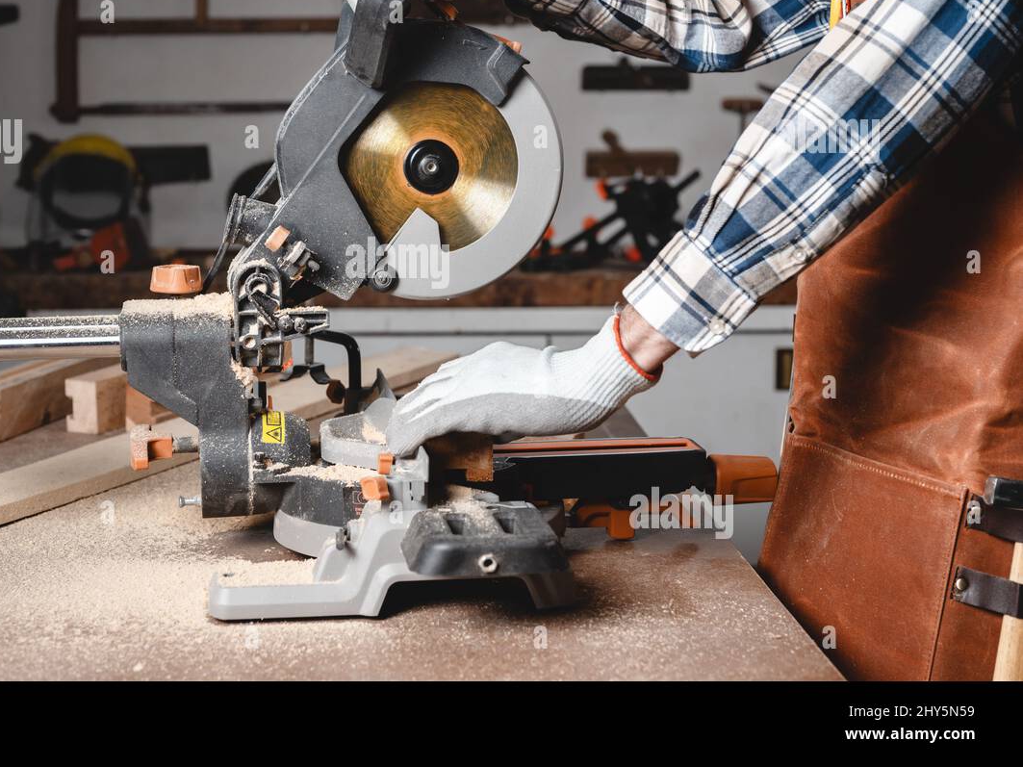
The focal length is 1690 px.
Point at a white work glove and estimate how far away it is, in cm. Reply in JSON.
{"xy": [521, 392], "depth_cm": 150.4}
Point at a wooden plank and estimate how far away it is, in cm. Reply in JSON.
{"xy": [91, 470], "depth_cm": 186.4}
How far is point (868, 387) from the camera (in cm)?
160.9
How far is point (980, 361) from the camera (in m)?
1.50
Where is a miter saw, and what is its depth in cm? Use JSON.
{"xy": [344, 223], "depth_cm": 161.9}
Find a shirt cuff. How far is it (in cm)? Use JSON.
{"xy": [689, 296], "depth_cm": 144.0}
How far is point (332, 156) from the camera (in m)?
1.61
